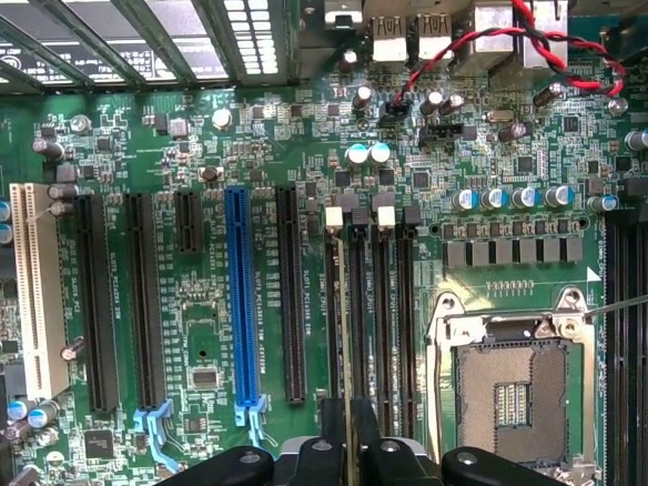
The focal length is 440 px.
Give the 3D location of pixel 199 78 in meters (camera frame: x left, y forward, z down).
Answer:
(0.050, 0.174, -0.066)

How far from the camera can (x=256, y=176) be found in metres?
0.185

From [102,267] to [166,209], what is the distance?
0.037m

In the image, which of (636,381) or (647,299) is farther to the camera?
(636,381)

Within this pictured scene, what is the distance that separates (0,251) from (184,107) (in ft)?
0.317

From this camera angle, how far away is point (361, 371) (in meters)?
0.189

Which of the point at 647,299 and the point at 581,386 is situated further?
the point at 581,386

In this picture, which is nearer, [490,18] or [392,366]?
[490,18]

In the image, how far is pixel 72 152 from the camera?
18.0cm

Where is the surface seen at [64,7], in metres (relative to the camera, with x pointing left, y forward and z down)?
(0.069, 0.116, -0.063)

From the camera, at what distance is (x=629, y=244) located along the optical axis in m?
0.192

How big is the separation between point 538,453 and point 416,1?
0.641 ft

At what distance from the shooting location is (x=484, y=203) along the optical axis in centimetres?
18.7

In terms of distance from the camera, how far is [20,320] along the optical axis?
0.550 feet

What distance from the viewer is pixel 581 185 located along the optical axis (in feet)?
0.632

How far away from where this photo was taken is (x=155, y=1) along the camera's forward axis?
0.594 feet

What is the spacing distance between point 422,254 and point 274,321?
7.0 centimetres

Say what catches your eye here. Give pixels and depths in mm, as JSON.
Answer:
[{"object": "open processor socket", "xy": [512, 392], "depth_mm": 193}]
